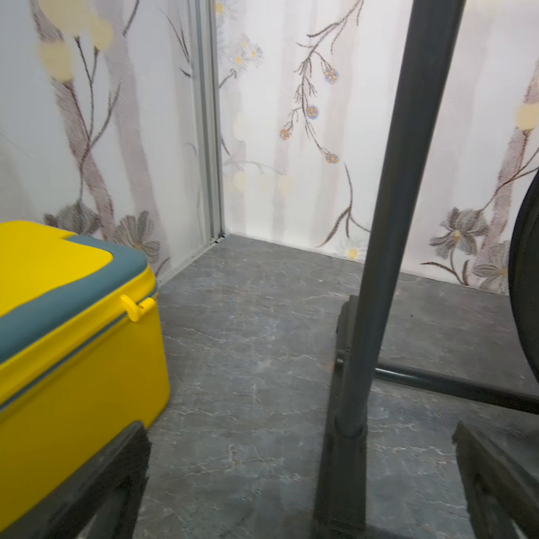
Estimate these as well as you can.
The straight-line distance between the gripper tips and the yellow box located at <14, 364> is 154 mm.
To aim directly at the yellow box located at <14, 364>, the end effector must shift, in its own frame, down.
